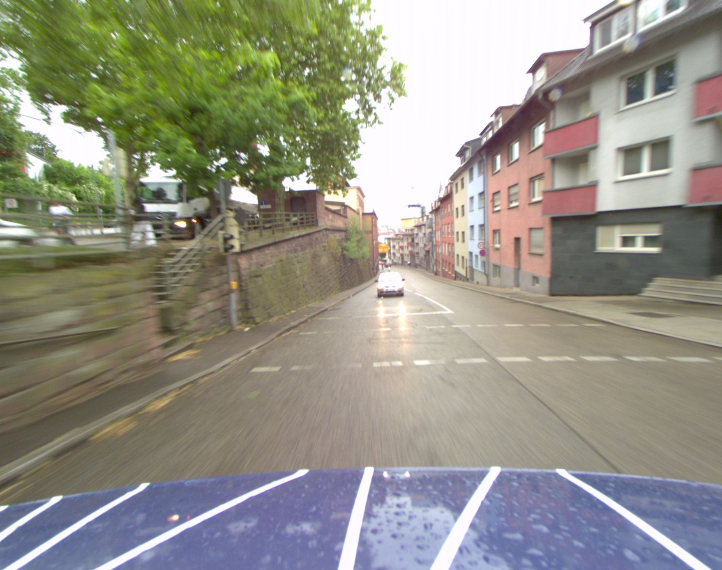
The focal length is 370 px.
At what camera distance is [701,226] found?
1209cm

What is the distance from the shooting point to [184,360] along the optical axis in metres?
7.82

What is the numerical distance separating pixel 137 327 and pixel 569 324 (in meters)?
10.4

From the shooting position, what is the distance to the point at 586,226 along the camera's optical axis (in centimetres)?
1589

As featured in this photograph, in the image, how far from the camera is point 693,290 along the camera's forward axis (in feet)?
39.4

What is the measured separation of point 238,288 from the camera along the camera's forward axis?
37.9 ft

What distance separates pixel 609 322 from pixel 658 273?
541 cm

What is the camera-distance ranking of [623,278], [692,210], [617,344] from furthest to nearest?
[623,278]
[692,210]
[617,344]

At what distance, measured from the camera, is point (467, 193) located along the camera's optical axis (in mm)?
37887

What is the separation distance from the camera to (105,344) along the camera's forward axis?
17.5ft

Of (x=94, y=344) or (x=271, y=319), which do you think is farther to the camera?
(x=271, y=319)

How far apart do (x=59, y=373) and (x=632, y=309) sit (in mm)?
14902

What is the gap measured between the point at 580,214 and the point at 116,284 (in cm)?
1675

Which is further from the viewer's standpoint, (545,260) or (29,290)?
(545,260)

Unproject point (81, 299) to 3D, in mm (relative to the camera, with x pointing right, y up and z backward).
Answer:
(-3628, -183, -4951)

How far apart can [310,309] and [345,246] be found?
19.5 m

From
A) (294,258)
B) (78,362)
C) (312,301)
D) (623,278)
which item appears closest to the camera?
(78,362)

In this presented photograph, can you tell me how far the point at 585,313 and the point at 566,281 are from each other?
5720 millimetres

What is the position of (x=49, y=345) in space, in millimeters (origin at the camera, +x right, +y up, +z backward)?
(-3660, -706, -4500)

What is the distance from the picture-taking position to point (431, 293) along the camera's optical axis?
80.4ft

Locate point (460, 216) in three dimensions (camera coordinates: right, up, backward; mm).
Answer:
(11430, 7945, -42746)

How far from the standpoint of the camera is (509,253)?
81.2ft

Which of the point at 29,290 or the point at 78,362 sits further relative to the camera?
the point at 78,362
